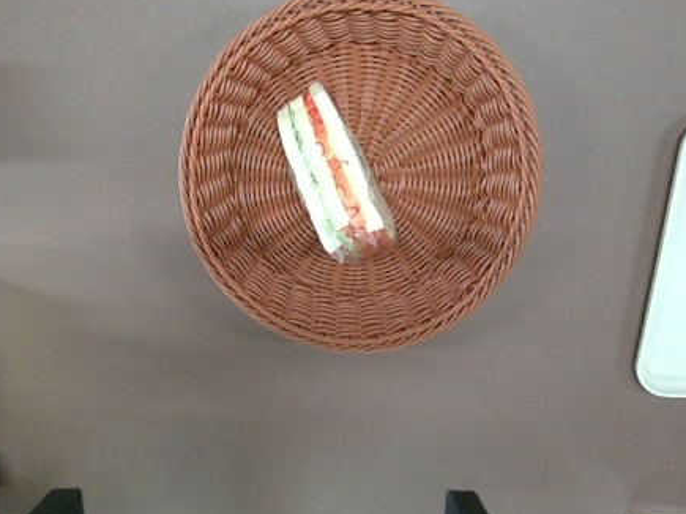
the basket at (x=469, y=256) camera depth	54.5 cm.
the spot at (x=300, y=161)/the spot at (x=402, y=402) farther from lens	The spot at (x=402, y=402).
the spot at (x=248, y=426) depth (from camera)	62.4 cm.
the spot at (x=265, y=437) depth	62.6 cm.
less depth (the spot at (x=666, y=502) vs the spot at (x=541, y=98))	The spot at (x=541, y=98).
